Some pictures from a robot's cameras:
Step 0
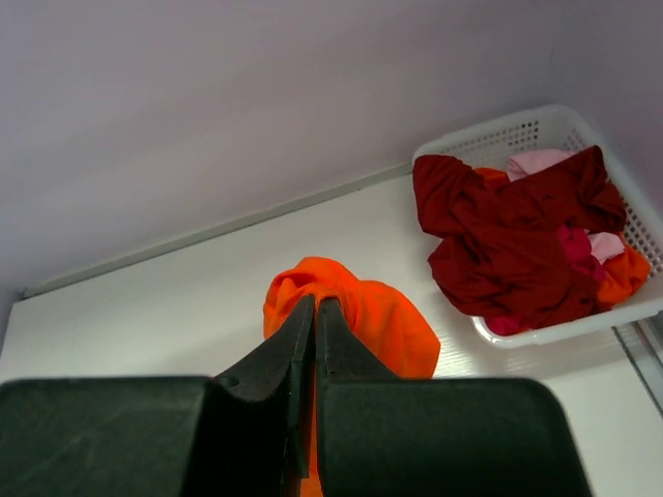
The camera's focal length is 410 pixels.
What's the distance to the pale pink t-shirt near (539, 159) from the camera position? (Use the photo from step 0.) 65.9 cm
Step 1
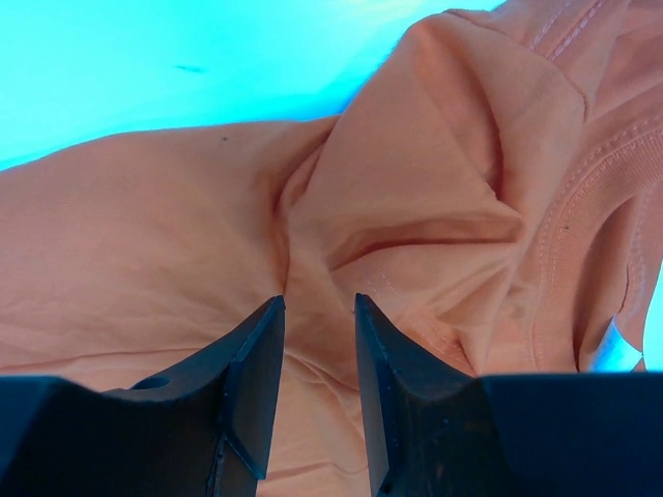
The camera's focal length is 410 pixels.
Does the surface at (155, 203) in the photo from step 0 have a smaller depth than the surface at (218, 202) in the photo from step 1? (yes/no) No
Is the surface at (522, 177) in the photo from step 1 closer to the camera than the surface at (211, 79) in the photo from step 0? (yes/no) Yes
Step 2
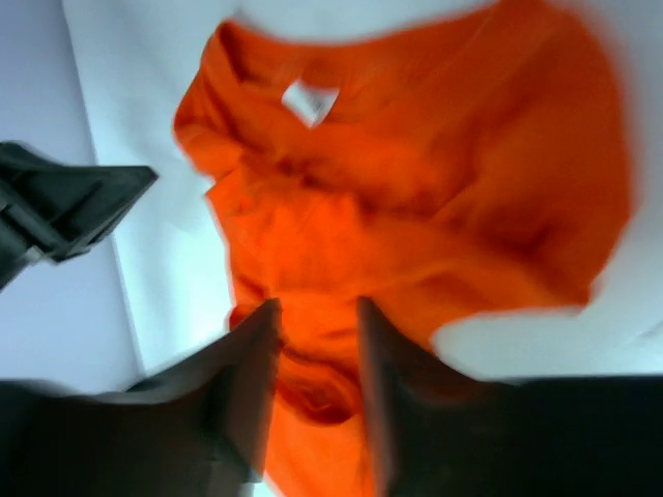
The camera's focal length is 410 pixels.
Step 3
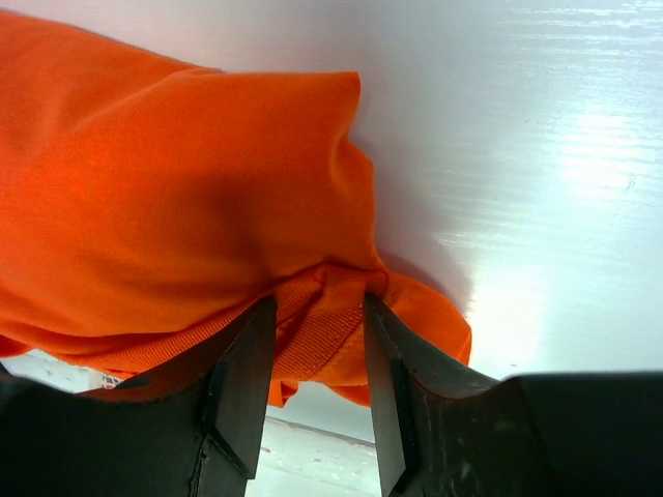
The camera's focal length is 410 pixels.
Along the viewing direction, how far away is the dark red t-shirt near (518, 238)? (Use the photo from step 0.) 52.5 cm
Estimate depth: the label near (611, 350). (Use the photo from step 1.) 18.7 cm
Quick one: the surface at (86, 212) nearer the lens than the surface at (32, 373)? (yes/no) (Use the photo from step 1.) Yes
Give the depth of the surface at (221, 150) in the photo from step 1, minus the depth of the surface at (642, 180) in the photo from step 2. 4.6 cm
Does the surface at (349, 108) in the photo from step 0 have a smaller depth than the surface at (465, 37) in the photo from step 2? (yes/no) No
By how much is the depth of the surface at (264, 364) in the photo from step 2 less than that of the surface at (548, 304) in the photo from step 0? 40.0 cm
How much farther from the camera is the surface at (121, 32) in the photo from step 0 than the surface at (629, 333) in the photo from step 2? 34.6 cm
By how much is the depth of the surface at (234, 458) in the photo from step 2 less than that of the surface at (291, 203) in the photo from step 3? 5.0 cm
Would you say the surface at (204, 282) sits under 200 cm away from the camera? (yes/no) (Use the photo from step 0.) Yes
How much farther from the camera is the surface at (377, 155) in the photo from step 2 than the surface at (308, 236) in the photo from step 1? 2.8 cm
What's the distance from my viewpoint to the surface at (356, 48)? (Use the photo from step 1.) 16.5 cm
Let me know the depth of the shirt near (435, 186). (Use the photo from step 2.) 18.6 cm
